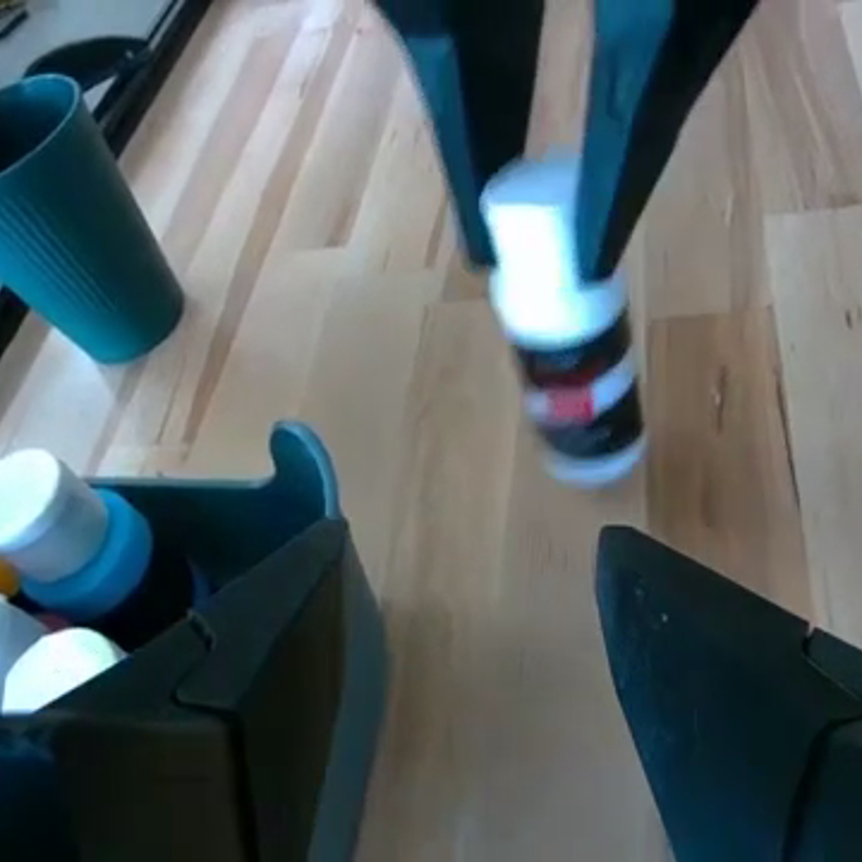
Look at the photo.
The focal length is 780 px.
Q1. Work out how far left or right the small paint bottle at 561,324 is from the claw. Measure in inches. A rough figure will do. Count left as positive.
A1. -1

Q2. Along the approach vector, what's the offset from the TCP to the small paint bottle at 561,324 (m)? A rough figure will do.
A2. 0.10

